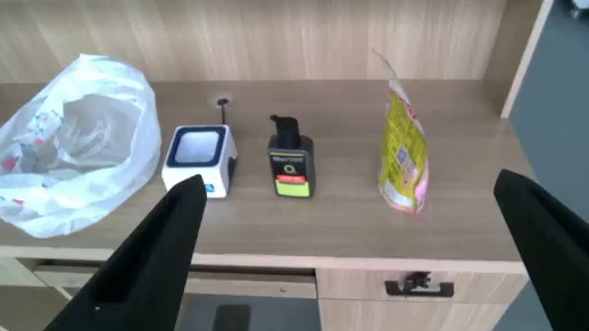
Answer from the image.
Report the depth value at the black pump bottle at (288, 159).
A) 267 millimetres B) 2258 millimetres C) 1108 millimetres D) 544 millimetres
D
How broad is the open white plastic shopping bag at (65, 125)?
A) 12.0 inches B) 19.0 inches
A
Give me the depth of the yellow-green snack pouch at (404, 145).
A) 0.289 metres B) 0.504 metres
B
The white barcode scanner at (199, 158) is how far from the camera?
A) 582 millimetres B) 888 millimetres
A
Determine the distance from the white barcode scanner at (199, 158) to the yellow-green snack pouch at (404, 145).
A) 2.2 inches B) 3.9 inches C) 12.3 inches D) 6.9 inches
C
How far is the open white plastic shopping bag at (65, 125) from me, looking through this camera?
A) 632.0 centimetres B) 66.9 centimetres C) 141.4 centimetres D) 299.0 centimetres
B
